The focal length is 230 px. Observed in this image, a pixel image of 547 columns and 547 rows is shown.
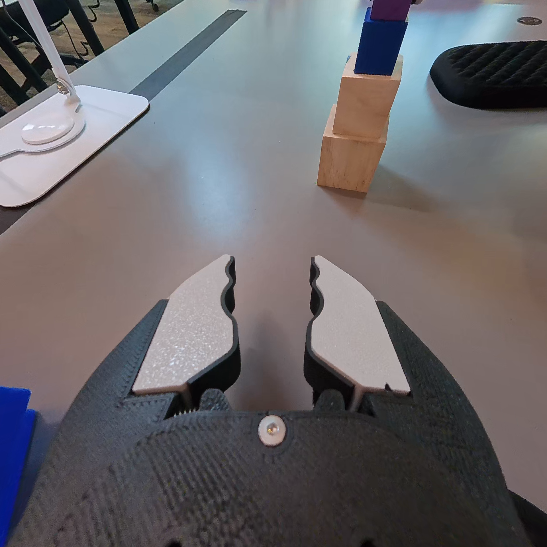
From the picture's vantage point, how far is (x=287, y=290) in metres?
0.184

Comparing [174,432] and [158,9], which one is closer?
[174,432]

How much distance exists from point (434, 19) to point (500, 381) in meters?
0.601

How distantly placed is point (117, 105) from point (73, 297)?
0.972ft

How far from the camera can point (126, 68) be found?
388 millimetres

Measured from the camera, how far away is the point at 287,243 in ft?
0.671

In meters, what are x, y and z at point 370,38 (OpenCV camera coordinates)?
(0.060, -0.145, 0.142)

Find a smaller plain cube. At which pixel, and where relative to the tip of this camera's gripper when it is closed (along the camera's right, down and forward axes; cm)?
[367, 103], offset (6.9, -11.6, 2.4)

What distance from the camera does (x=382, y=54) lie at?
146mm

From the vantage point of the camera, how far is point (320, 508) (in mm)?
40

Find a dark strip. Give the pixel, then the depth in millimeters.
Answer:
(189, 50), 409 millimeters

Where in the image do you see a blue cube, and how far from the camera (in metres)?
(380, 47), 0.144 metres

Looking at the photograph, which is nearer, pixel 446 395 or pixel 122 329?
pixel 446 395

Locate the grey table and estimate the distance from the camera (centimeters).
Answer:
[207,177], 25.1 centimeters

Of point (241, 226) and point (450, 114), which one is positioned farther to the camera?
point (450, 114)

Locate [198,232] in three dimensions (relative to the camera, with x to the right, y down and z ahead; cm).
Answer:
(-7.1, -3.9, 21.6)

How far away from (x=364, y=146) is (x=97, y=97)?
0.399m

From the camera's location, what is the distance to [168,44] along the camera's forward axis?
0.427 meters

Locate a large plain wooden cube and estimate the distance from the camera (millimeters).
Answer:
[350, 161], 205 millimeters

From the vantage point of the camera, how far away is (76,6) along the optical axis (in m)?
0.466

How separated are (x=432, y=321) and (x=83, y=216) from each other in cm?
32.9

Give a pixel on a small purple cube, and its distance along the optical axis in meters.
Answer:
(389,10), 0.131 meters

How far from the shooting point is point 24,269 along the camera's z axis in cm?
20.6
